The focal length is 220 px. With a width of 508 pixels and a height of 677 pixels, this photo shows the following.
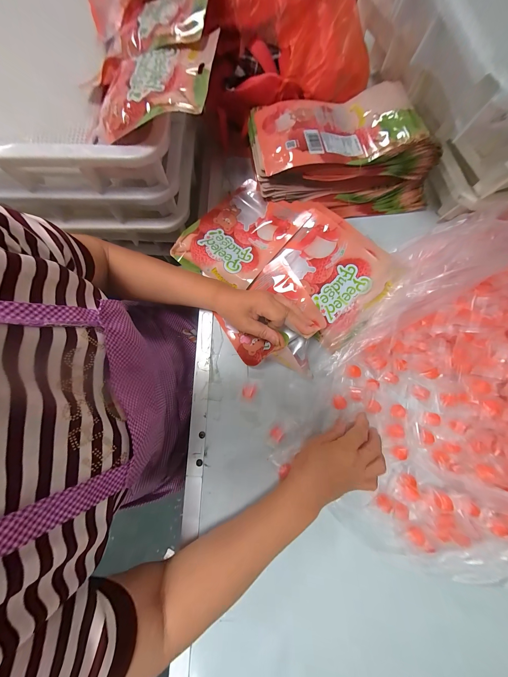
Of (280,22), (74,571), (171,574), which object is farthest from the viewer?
(280,22)

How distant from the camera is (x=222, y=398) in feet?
1.153

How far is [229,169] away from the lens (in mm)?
461

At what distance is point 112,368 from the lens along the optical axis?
221 mm

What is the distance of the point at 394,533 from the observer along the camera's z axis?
1.002 ft

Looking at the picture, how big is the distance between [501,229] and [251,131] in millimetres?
418

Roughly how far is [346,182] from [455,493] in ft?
1.666

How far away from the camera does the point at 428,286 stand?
0.982 feet

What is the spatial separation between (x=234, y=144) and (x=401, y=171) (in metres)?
0.316

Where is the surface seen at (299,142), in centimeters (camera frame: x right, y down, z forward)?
(7.3, -31.8, 35.2)

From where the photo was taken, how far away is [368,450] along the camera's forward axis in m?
0.290

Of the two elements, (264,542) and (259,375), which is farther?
(259,375)

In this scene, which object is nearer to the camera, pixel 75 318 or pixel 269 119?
pixel 75 318

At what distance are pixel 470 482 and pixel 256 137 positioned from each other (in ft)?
2.094

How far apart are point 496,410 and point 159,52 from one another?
2.128 feet

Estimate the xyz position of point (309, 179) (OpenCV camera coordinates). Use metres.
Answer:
(0.096, -0.271, 0.373)

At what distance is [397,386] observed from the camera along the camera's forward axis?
0.354 m

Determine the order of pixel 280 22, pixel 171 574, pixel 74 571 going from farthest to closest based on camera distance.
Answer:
1. pixel 280 22
2. pixel 171 574
3. pixel 74 571

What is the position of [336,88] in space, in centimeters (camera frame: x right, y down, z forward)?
(14.7, -44.8, 38.9)

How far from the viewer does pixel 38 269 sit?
18.2cm

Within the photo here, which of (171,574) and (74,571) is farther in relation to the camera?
(171,574)

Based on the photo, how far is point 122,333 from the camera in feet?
0.780

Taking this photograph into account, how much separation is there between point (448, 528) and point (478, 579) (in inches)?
1.92
